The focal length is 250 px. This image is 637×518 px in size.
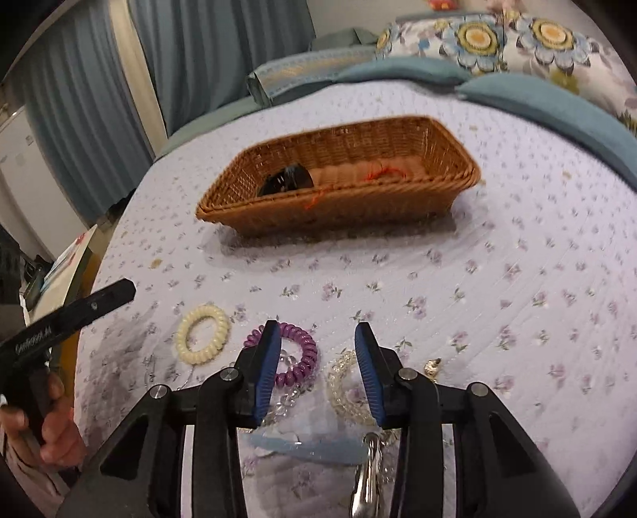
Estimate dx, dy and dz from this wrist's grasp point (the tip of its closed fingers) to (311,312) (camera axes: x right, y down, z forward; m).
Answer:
(-0.005, 0.000, 0.059)

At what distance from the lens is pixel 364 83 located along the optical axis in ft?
2.505

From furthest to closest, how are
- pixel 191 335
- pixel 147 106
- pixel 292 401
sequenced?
pixel 147 106 > pixel 191 335 > pixel 292 401

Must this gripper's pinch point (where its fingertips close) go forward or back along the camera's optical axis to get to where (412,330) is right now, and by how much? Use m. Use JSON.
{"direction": "forward", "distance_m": 0.025}

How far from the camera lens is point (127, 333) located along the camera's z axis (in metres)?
0.205

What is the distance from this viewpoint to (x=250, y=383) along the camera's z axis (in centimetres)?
7.2

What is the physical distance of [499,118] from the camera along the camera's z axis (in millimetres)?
380

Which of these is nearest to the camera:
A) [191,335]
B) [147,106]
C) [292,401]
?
[292,401]

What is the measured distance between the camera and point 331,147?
32.2 cm

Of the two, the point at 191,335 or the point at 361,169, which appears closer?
the point at 191,335

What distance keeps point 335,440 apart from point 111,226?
284.9 cm

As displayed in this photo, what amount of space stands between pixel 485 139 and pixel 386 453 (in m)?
0.506

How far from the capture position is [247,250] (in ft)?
0.848

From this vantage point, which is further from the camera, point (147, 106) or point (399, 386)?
point (147, 106)

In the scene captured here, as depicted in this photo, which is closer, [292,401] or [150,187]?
[292,401]

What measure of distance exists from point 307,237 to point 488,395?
0.716 feet

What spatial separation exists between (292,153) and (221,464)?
36.7 centimetres

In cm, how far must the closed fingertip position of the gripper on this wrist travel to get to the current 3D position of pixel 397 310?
7.0

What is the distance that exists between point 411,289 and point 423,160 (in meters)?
0.201

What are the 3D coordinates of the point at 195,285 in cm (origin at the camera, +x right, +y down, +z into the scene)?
(-12.7, 2.1, 23.4)

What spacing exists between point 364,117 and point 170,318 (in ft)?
1.892

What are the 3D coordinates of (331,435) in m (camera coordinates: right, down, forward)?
(0.009, 0.100, 0.119)

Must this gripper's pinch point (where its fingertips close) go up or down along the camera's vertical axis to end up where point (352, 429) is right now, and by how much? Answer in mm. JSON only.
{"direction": "down", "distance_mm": 59}

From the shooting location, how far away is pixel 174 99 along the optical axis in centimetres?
144.2

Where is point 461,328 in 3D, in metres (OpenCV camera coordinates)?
(0.098, 0.043, 0.142)

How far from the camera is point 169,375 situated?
16.6cm

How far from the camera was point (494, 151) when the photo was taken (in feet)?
1.012
